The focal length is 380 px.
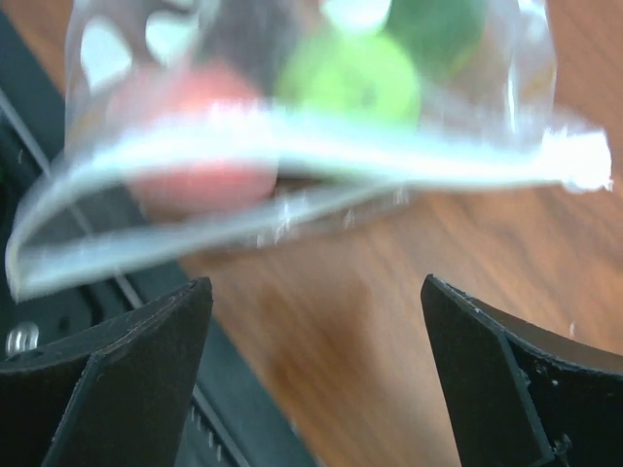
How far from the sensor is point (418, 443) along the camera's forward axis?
20.3 cm

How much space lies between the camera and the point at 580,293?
21.5 cm

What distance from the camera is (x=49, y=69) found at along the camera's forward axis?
22.3cm

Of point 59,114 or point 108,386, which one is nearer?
point 108,386

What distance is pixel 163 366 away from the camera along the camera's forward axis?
10.3cm

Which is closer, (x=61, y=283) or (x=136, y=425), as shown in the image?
(x=136, y=425)

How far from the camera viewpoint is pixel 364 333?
0.209m

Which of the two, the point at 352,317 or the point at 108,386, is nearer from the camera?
the point at 108,386

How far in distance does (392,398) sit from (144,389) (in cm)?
14.8

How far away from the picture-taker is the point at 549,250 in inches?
8.55

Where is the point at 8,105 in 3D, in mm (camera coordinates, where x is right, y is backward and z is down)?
(-185, -225, -80)

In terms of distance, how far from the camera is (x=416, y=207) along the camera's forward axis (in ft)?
0.714

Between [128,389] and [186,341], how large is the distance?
1.42 inches

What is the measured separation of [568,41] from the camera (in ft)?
0.763

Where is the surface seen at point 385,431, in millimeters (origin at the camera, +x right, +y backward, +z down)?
(36, -203, 103)

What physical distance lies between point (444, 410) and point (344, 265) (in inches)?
3.74

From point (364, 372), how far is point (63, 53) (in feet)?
0.832

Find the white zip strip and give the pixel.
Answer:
(320, 146)
